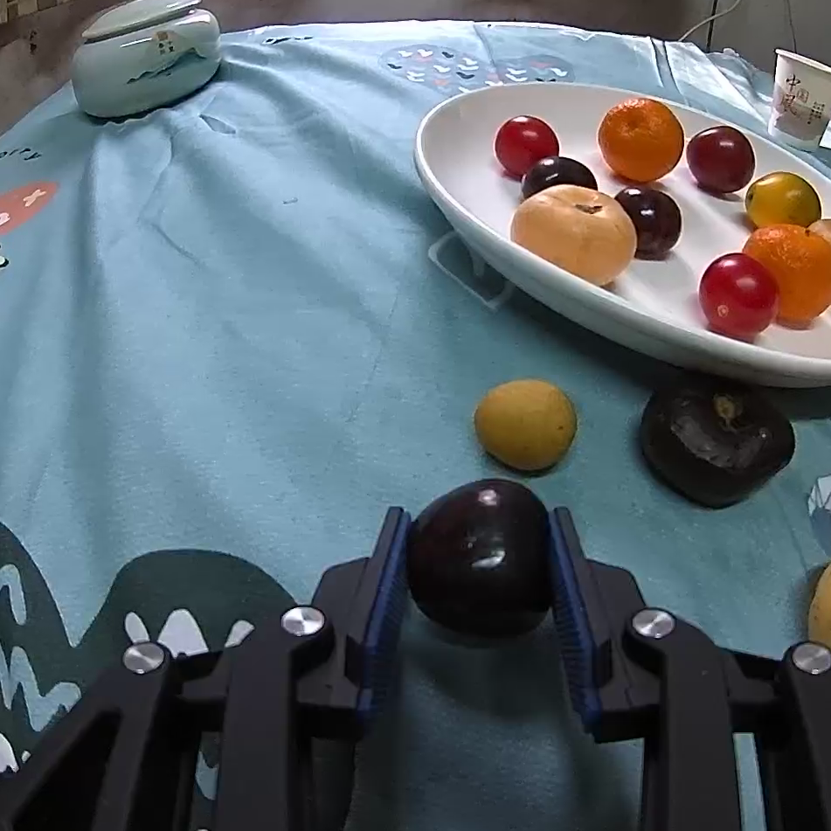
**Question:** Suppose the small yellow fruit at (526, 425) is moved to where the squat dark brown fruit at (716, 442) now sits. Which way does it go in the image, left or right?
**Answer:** right

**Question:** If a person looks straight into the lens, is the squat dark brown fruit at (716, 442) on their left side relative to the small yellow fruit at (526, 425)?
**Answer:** yes

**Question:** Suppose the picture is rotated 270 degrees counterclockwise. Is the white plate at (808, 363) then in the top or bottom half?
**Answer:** bottom

